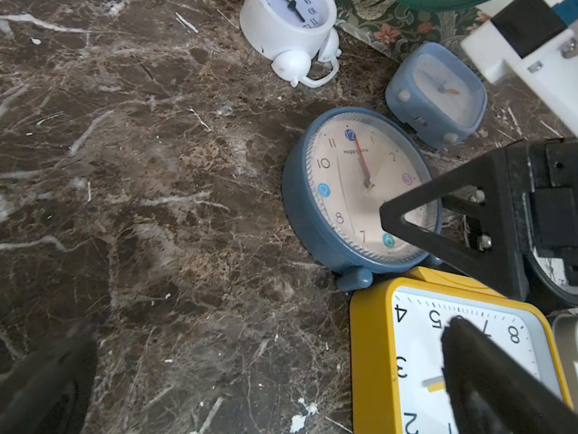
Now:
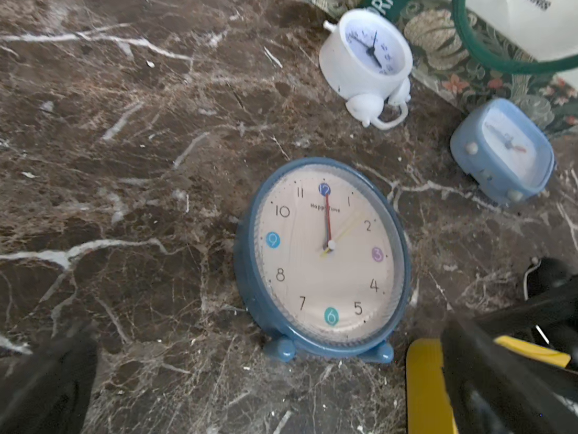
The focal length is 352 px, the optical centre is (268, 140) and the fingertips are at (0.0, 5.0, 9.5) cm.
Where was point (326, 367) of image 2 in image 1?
[261, 343]
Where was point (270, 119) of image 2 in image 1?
[186, 89]
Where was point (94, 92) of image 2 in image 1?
out of view
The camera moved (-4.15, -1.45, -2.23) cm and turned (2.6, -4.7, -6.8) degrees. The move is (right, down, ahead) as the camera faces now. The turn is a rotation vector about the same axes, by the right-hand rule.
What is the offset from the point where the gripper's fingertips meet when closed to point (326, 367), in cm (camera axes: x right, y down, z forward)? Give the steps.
In image 1: (261, 343)
Lens distortion: small
Without the rotation = (261, 343) rotated by (-2.6, 4.7, 6.8) degrees = (264, 364)
Parallax in x = 264 - 326 = -62 px
Pixels from centre = 264 - 268 = -4 px
Depth = (focal length * move right - pixels from centre * move ahead) / parallax = (352 * (-4.15) - (-4) * (-2.23)) / (-62) = (-1460.8 - 8.92) / (-62) = -1469.72 / (-62) = 23.7 cm
Right of the camera: about 3.9 cm
Down from the camera: about 14.4 cm
From the fingertips = (right, down, depth) - fingertips = (3.9, 14.4, 23.7) - (0.0, 5.0, 9.5) = (3.9, 9.4, 14.2) cm
Between the fingers? no
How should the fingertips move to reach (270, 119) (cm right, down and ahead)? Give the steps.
In image 1: (186, 89)
Lens distortion: small
Without the rotation = (186, 89) rotated by (-2.6, 4.7, 6.8) degrees = (222, 98)
Parallax in x = 222 - 270 = -48 px
Pixels from centre = 222 - 268 = -46 px
Depth = (focal length * move right - pixels from centre * move ahead) / parallax = (352 * (-4.15) - (-46) * (-2.23)) / (-48) = (-1460.8 - 102.58) / (-48) = -1563.38 / (-48) = 32.6 cm
Right of the camera = (x - centre x) * depth / focal length = (270 - 268) * 32.6 / 352 = 0.2 cm
Down from the camera = (y - centre y) * depth / focal length = (119 - 140) * 32.6 / 352 = -1.9 cm
From the fingertips = (right, down, depth) - fingertips = (0.2, -1.9, 32.6) - (0.0, 5.0, 9.5) = (0.2, -6.9, 23.1) cm
Between the fingers? no
